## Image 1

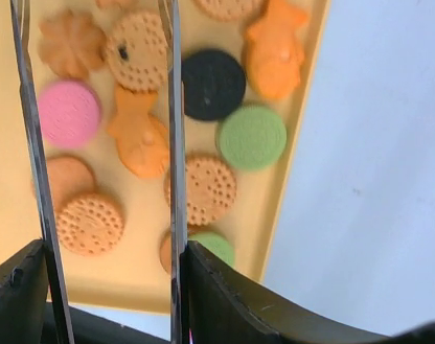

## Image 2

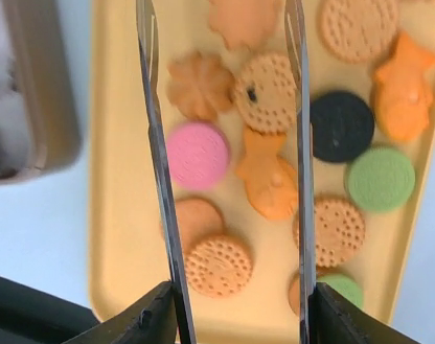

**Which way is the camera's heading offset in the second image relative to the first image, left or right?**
left

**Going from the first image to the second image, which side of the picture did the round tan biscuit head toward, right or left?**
right

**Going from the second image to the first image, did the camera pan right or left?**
right

